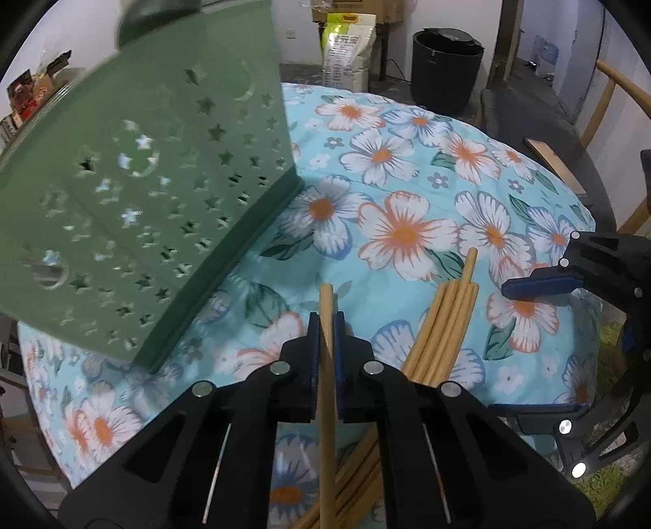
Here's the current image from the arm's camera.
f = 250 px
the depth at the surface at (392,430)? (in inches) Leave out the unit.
2.0

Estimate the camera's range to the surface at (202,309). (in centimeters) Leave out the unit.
13.9

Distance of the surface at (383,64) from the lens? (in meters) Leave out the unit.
1.218

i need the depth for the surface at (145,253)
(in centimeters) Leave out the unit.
9.7

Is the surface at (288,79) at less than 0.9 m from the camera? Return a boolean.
False

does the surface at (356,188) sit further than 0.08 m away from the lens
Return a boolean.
True

